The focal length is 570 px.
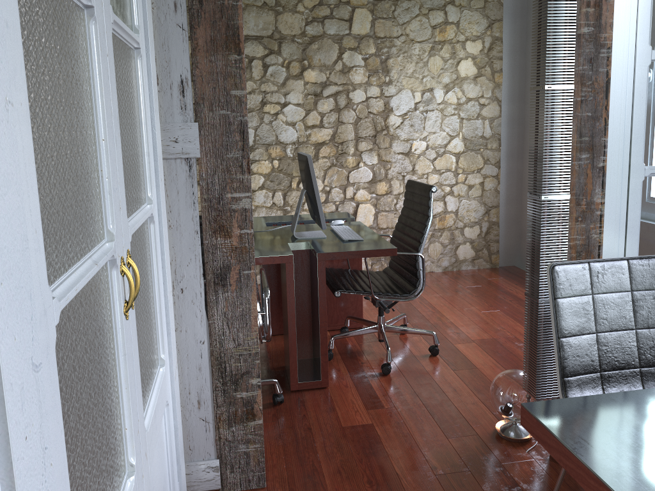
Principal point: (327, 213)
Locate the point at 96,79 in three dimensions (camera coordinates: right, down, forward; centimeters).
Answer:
(-40, -23, 97)

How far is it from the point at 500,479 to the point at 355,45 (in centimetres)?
365

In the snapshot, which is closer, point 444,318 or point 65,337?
point 65,337

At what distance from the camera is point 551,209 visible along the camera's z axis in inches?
83.4

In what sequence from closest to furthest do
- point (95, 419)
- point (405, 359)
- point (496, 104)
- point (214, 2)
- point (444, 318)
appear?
1. point (95, 419)
2. point (214, 2)
3. point (405, 359)
4. point (444, 318)
5. point (496, 104)

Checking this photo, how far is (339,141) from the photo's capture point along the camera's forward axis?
16.2 feet

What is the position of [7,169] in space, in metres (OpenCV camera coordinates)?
(-0.29, -0.04, 0.52)

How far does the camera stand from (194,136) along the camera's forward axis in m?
1.94

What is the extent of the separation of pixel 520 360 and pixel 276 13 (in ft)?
10.7

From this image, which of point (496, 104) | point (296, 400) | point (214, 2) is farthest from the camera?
point (496, 104)

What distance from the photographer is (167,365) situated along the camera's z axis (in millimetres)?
1624

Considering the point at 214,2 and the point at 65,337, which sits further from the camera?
the point at 214,2

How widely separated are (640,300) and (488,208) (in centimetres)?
347

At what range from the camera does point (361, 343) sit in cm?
359

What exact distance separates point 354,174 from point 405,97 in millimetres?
813

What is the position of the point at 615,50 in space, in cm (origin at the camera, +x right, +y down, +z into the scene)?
(105, -59, 206)

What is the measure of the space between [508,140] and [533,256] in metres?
3.29

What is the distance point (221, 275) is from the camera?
79.9 inches

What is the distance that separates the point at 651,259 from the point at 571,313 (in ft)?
1.12

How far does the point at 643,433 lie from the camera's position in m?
1.29

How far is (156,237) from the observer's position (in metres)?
1.53

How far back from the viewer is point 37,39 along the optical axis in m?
0.70

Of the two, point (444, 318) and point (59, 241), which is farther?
point (444, 318)
